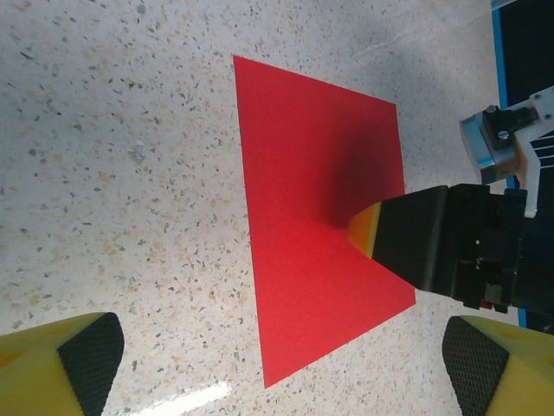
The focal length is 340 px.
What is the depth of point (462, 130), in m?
0.223
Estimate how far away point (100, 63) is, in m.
0.148
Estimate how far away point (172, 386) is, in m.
0.158
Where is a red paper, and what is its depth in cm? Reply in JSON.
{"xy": [322, 158], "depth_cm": 24.8}
